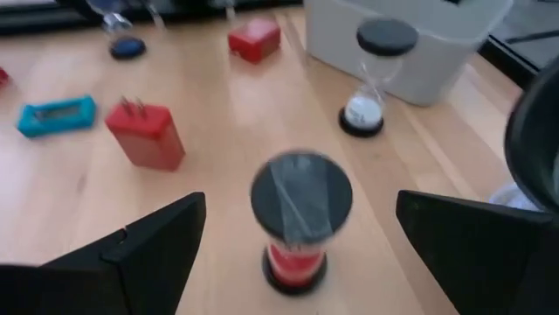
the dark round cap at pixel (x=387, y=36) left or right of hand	Right.
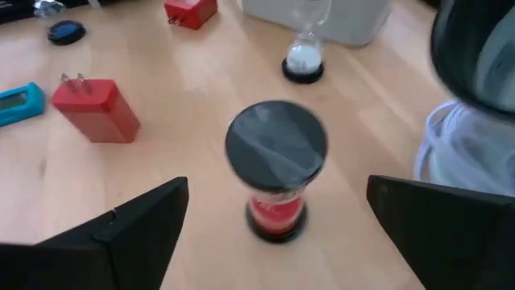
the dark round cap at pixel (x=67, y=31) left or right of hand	Left.
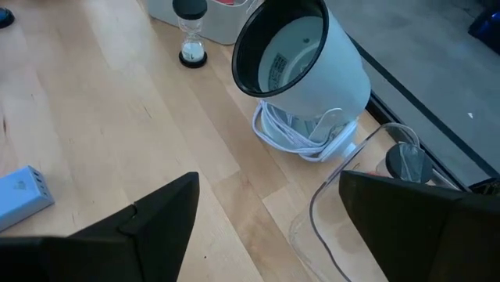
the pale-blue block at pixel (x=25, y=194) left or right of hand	Left.
